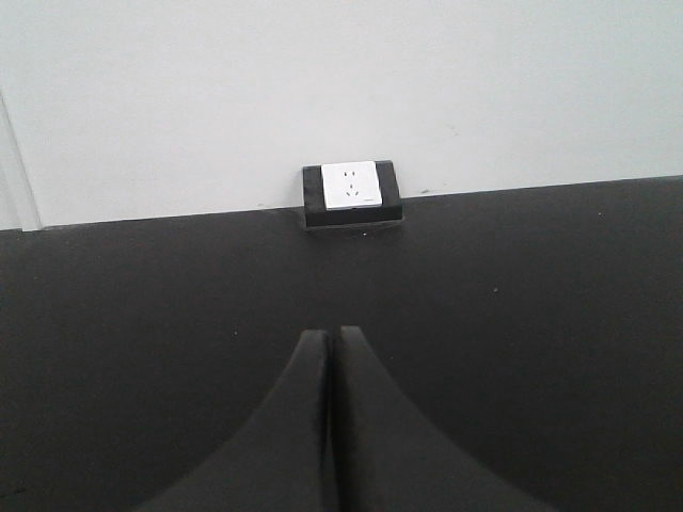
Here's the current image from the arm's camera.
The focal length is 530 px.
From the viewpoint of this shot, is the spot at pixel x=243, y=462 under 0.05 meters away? No
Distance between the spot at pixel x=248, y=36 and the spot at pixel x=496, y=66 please ~372 millimeters
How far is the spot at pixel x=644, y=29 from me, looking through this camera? ~794 millimeters
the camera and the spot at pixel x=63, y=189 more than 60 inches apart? No
